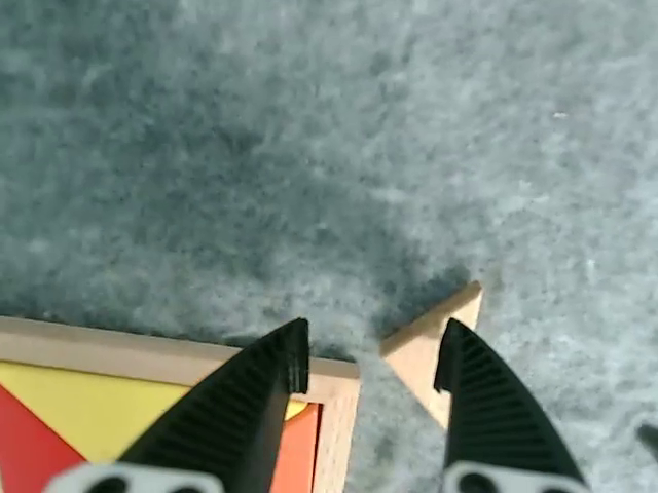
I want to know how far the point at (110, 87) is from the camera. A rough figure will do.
about 5 inches
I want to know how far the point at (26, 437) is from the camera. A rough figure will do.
about 6 inches
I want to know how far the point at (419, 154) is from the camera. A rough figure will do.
about 5 inches
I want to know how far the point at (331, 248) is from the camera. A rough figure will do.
about 5 inches
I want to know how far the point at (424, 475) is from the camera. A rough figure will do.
about 6 inches
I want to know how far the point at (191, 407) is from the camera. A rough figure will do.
about 4 inches
